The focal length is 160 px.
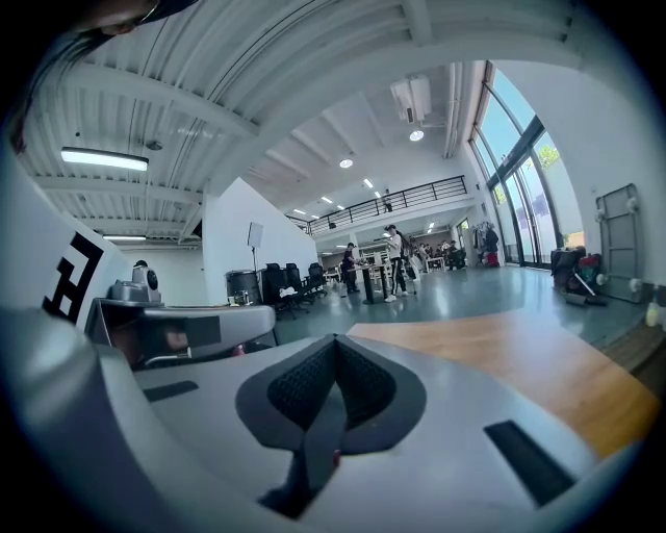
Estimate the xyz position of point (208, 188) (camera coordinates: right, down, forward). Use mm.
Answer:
(-2300, -1291, 2229)

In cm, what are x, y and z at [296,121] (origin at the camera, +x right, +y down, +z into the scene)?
(-42.7, -148.7, 132.4)

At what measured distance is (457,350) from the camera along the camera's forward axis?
456 millimetres

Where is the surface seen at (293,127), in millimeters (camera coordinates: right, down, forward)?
(-465, -1470, 1398)

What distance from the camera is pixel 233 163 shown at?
1756 millimetres

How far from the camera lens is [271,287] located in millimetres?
3094

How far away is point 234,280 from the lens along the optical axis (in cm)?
261.2

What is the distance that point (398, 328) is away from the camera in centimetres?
78.3

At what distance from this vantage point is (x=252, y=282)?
286.6 cm

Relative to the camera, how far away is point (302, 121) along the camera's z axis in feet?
4.373

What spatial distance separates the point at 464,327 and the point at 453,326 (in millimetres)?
58

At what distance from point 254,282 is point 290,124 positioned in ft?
8.967

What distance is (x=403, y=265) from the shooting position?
316.2cm

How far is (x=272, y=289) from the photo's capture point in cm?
308.0
